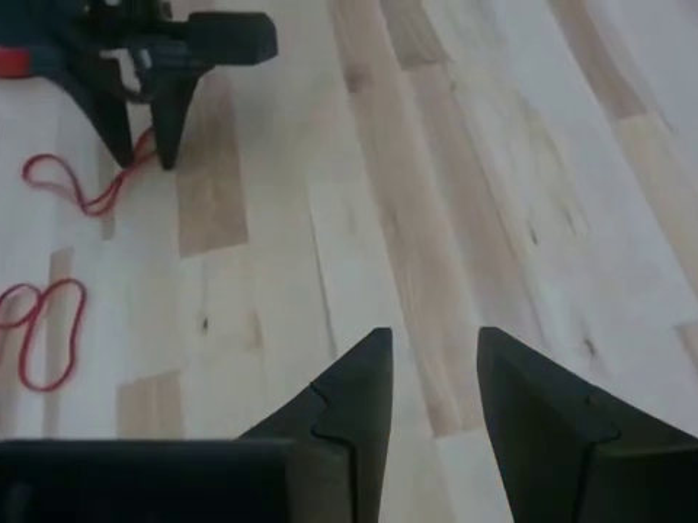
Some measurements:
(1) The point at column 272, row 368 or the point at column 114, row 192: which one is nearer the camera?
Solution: The point at column 272, row 368.
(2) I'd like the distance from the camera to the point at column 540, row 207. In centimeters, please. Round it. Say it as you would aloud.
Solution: Thirty centimetres.
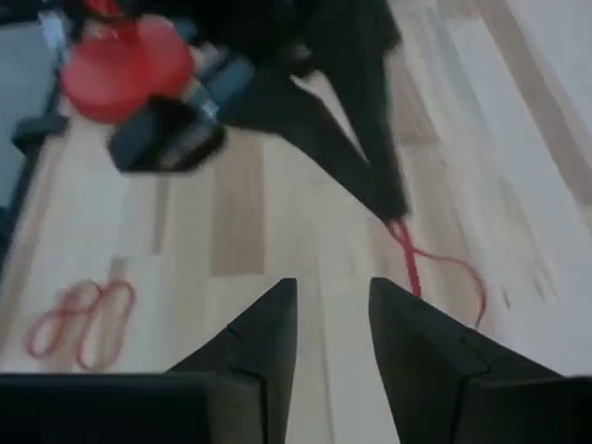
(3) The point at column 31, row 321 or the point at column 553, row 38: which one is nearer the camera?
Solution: The point at column 31, row 321.
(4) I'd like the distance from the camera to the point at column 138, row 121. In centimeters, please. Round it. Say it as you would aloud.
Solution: Seventeen centimetres.
